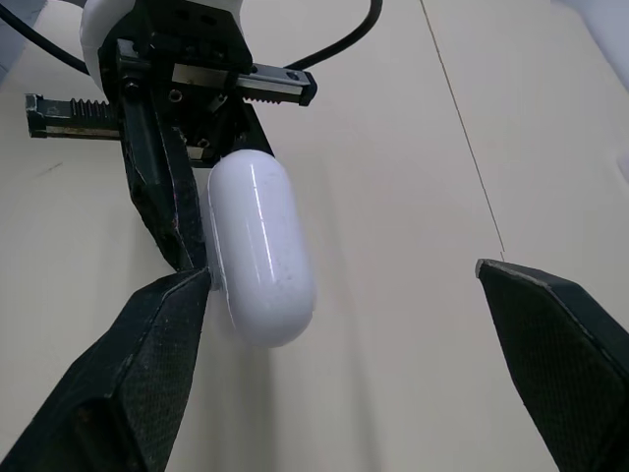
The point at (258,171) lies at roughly 114 millimetres from the camera.
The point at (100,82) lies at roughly 148 millimetres from the camera.
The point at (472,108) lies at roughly 455 millimetres from the camera.
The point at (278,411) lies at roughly 216 millimetres from the camera.
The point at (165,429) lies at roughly 67 millimetres from the camera.
